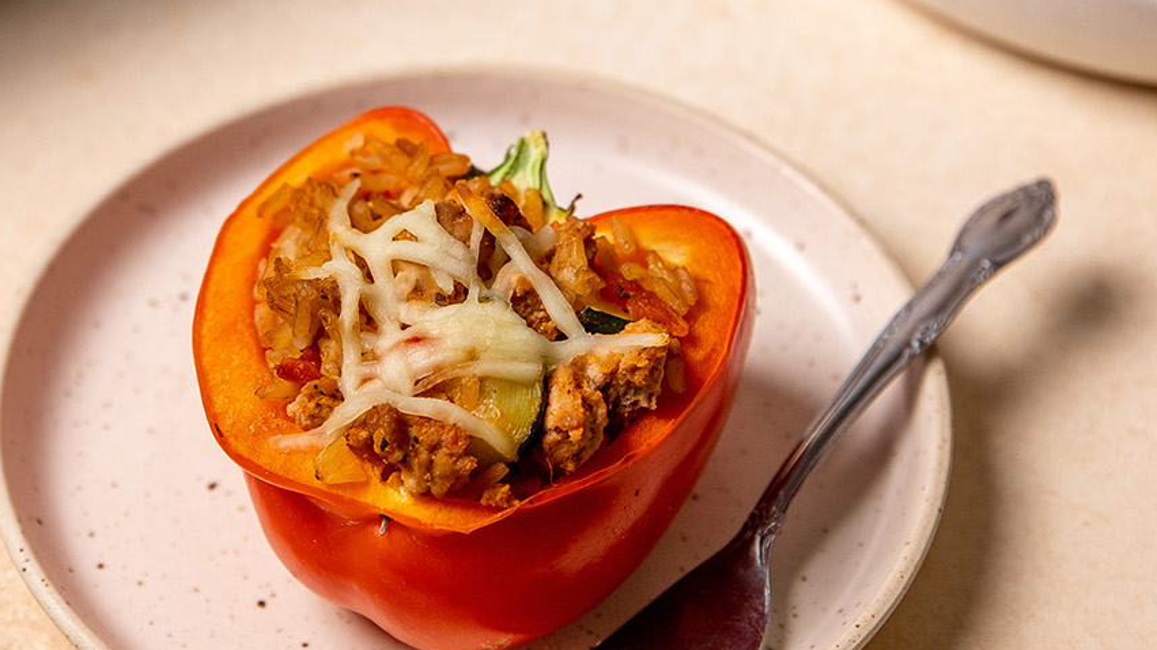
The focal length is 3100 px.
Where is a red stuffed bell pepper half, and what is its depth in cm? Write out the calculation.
Location: (464, 377)
Opposite edges: (203, 287), (704, 463)
Span in the image = sqrt((704 - 203)^2 + (463 - 287)^2) = 531 px
True span: about 8.7 cm
Distance from the camera = focal length * true span / span in the image = 3100 * 8.7 / 531 = 50.8 cm
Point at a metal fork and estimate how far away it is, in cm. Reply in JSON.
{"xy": [737, 577], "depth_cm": 52.3}
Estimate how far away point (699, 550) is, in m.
0.541
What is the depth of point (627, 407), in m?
0.504
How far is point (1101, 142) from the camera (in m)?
0.622
